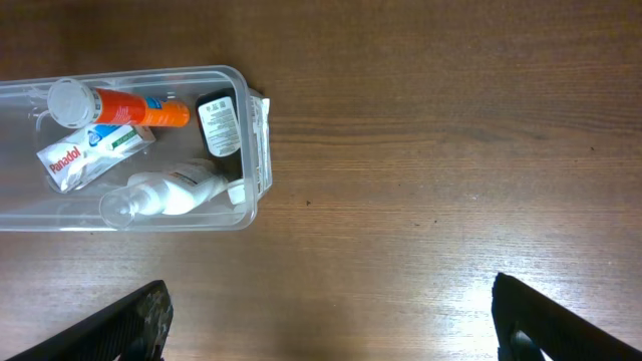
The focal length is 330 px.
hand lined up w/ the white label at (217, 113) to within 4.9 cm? Nope.
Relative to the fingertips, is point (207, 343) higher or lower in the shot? Lower.
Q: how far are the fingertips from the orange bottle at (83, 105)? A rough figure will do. 23 cm.
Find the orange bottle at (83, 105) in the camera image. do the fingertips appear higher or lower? Lower.
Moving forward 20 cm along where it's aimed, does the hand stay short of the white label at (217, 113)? Yep.
